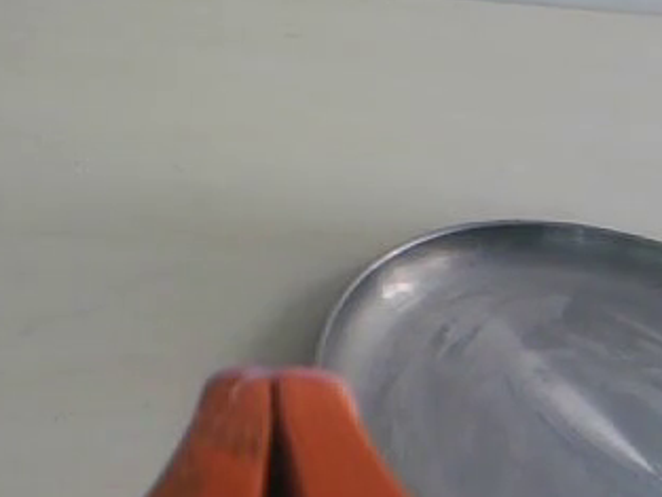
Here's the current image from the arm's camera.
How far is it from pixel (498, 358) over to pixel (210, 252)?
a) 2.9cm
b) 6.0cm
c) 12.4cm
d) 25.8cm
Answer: c)
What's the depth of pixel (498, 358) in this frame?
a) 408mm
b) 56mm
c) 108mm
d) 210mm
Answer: a)
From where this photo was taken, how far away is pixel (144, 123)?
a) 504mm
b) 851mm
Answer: a)
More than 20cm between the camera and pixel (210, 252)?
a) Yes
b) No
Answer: a)
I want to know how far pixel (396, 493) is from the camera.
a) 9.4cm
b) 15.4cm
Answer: a)
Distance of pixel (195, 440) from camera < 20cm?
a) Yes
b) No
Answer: a)
